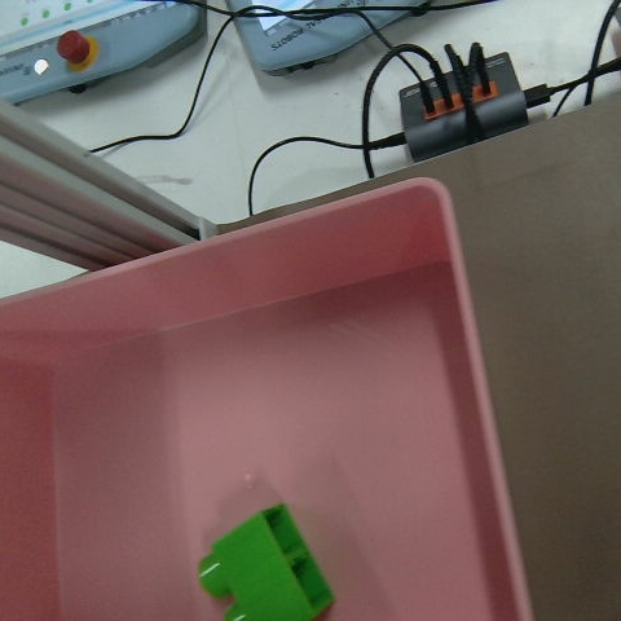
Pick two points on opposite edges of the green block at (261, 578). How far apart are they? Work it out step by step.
True size: about 4.9 cm
Edges: (228, 596), (309, 553)
Size in pixels = sqrt((309 - 228)^2 + (596 - 553)^2) = 92 px
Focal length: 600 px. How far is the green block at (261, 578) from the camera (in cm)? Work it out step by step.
Depth = focal length * true size / size in pixels = 600 * 4.9 / 92 = 32.0 cm
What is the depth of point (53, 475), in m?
0.416
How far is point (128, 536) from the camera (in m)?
0.393
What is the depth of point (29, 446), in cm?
40.3
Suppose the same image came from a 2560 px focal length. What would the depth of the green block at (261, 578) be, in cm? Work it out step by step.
Depth = focal length * true size / size in pixels = 2560 * 4.9 / 92 = 136.3 cm
